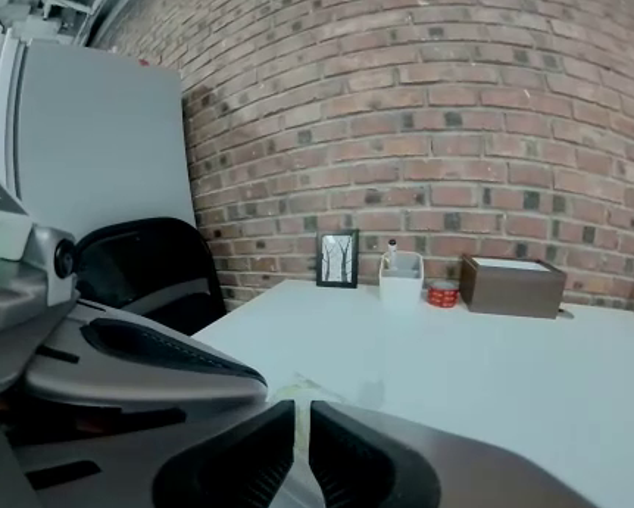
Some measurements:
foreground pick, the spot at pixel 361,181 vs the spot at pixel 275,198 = spot at pixel 361,181
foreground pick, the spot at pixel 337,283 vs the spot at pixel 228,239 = spot at pixel 337,283
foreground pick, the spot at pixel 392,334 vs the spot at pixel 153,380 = spot at pixel 153,380
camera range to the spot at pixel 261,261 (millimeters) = 709
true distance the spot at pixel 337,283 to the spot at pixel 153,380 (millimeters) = 535
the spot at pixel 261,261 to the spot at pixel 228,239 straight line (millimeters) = 148
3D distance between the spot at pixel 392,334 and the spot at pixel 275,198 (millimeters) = 486
